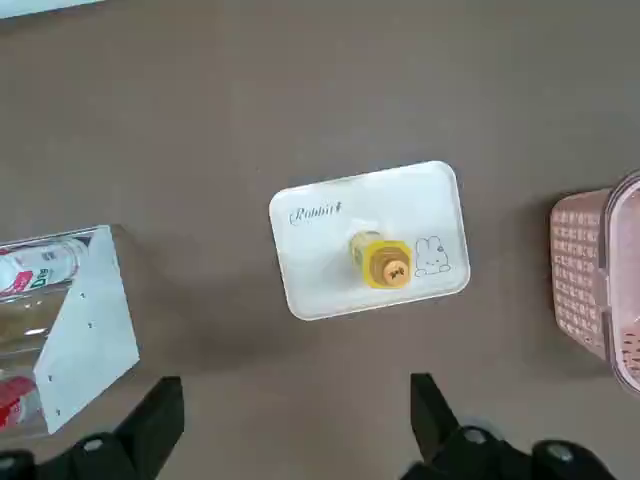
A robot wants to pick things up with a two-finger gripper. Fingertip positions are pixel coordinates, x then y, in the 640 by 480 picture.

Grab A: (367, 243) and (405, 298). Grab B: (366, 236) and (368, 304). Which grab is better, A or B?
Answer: A

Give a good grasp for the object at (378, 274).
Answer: [[365, 243], [412, 295]]

